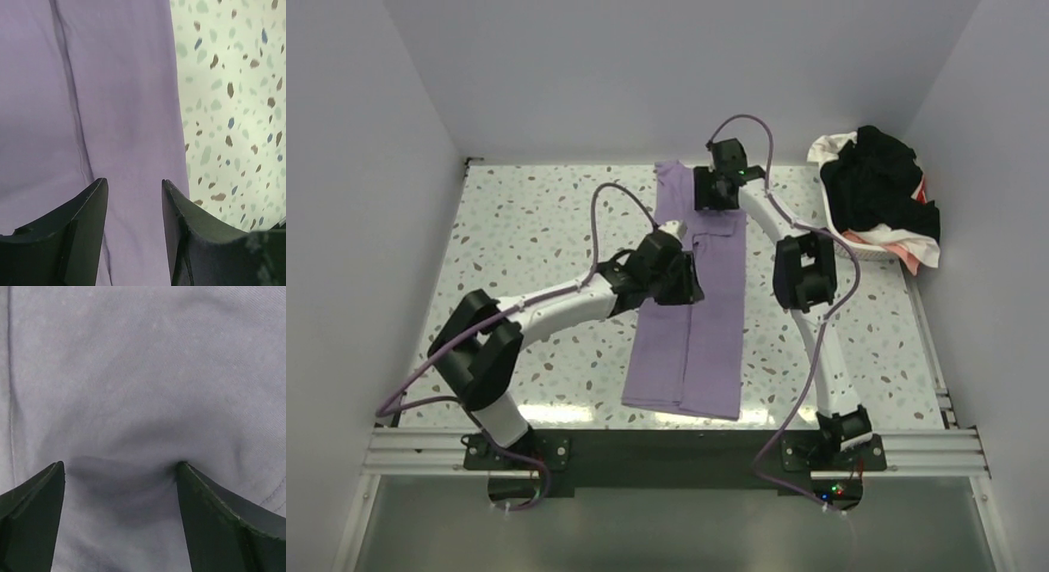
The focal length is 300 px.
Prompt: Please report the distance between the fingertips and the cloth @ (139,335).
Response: 6.5 cm

